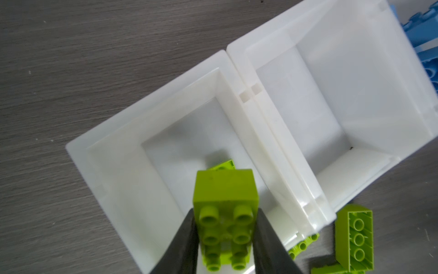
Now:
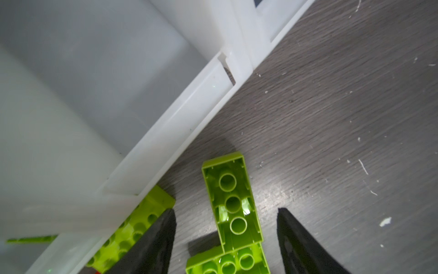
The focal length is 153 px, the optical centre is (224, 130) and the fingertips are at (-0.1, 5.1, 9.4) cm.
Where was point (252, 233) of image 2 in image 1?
[366, 262]
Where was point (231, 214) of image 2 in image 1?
[356, 246]
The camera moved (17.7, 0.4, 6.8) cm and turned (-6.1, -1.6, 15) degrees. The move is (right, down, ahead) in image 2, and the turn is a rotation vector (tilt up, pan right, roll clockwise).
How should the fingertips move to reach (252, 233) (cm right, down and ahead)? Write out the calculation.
Same point in image 1: (366, 262)
Lens distortion: small
With the camera's turn undone = (366, 262) rotated by (6.1, 1.6, -15) degrees = (390, 201)
Disparity in x = 390 − 252 = 138 px
Pixels from centre = 390 − 224 = 166 px
Depth = (focal length × move right − pixels from centre × move ahead) / disparity = (153 × 17.7 − 166 × 6.8) / 138 = (2708.1 − 1128.8) / 138 = 1579.3 / 138 = 11.4 cm
Right of the camera ≈ 2.1 cm
Down from the camera ≈ 7.1 cm
Offset = (right, down, depth) − fingertips = (2.1, 7.1, 11.4) − (-0.1, 5.1, 9.4) = (2.2, 2.0, 2.0) cm
Between the fingers? no
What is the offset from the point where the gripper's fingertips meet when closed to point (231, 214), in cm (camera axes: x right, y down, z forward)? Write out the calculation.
Same point in image 1: (356, 246)
Lens distortion: small
With the camera's turn undone = (356, 246) rotated by (6.1, 1.6, -15) degrees = (378, 189)
Disparity in x = 378 − 231 = 147 px
Pixels from centre = 378 − 224 = 154 px
Depth = (focal length × move right − pixels from centre × move ahead) / disparity = (153 × 17.7 − 154 × 6.8) / 147 = (2708.1 − 1047.2) / 147 = 1660.9 / 147 = 11.3 cm
Right of the camera ≈ 0.5 cm
Down from the camera ≈ 5.8 cm
Offset = (right, down, depth) − fingertips = (0.5, 5.8, 11.3) − (-0.1, 5.1, 9.4) = (0.6, 0.7, 1.9) cm
Between the fingers? maybe
